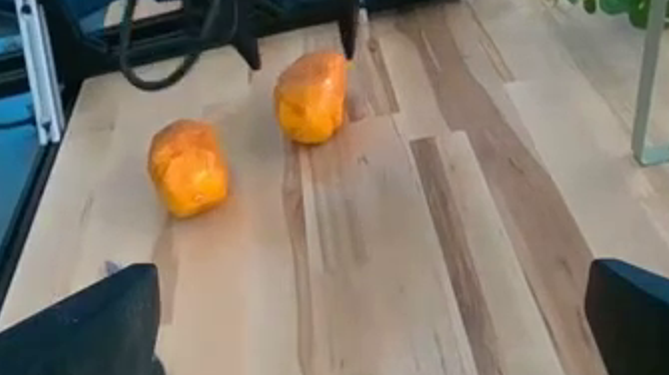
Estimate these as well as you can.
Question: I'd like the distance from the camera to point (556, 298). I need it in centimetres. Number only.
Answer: 38.2

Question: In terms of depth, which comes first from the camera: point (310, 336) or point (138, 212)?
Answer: point (310, 336)

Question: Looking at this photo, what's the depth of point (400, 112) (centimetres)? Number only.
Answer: 54.2

